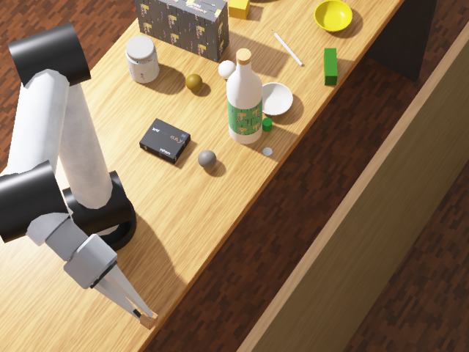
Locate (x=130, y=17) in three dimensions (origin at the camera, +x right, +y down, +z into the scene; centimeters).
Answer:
(-33.0, -50.2, 333.2)

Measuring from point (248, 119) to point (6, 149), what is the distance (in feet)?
3.61

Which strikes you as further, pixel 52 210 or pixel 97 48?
pixel 97 48

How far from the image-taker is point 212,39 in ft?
7.86

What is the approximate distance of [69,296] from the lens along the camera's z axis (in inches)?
86.92

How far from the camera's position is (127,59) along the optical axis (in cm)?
238.9

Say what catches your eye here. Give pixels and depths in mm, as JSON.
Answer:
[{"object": "bowl", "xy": [275, 99], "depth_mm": 2419}, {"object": "ball", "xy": [226, 69], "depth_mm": 2417}]

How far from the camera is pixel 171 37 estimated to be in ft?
8.11

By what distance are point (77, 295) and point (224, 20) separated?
2.314ft

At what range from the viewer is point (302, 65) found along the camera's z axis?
2463 millimetres

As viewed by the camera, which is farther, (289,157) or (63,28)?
(289,157)

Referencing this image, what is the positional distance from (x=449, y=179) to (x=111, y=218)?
1.13 m

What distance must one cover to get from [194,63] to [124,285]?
847 millimetres

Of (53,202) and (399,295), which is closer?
(53,202)

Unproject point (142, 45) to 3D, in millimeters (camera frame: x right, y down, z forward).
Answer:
(-209, -297, 2377)

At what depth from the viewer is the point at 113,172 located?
2.18m

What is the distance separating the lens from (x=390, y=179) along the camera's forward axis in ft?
6.68

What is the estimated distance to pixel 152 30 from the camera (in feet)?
8.16
